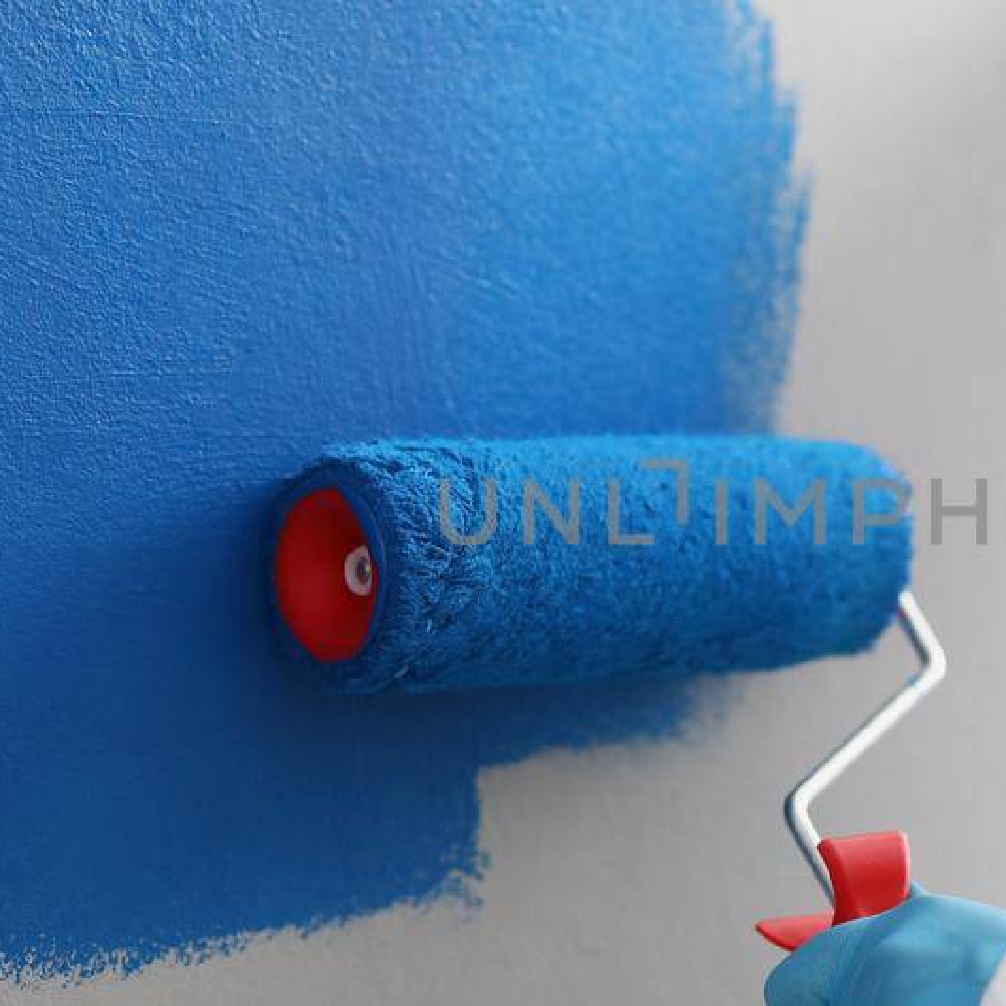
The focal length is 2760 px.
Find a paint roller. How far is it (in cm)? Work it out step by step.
Location: (610, 587)
Edge pixels: (285, 514), (942, 659)
Size in pixels = √((942 - 285)² + (659 - 514)²) = 673 px
True size ≈ 19.0 cm
Depth = focal length × true size / size in pixels = 2760 × 19.0 / 673 = 77.9 cm
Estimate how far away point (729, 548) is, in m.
0.80
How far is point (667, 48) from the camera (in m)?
0.88
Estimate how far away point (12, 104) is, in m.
0.74
